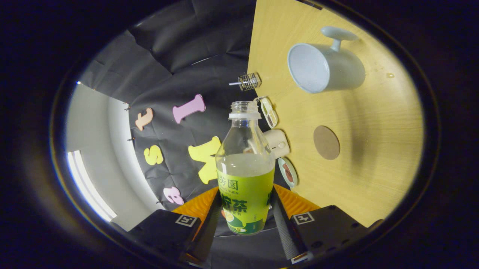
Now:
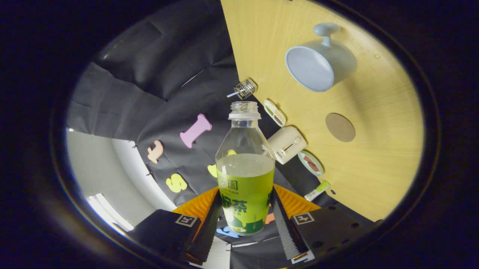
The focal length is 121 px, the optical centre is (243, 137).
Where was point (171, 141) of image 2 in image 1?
[162, 112]
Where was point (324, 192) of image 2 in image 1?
hidden
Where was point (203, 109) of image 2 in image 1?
[203, 90]
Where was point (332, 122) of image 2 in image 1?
[320, 135]
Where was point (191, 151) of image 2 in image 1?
[178, 127]
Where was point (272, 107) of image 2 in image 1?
[268, 106]
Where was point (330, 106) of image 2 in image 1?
[323, 118]
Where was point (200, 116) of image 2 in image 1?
[197, 95]
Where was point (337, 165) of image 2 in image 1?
[311, 180]
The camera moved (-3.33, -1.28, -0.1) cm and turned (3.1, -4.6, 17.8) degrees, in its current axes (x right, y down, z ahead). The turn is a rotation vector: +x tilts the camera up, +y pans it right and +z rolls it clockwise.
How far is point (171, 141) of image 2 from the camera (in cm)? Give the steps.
Same point in image 1: (162, 112)
Lens distortion: too large to triangulate
Estimated depth ≈ 89.6 cm
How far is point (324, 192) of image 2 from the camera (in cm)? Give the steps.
Same point in image 1: hidden, so can't triangulate
Estimated depth ≈ 71.8 cm
